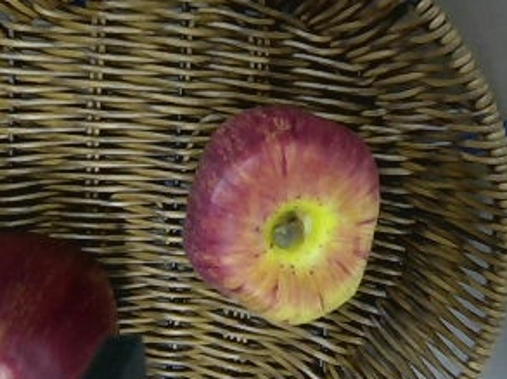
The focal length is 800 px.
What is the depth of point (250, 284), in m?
0.254
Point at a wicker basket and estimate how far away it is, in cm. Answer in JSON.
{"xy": [38, 78], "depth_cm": 30.2}
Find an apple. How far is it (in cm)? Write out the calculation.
Pixel: (286, 189)
Endpoints: (256, 312), (309, 111)
Apparent size = √((309 - 256)² + (312 - 111)²) = 208 px
Actual size ≈ 6.7 cm
Distance = focal length × actual size / apparent size = 800 × 6.7 / 208 = 25.8 cm
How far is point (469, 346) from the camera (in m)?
0.303
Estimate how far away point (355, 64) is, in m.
0.303
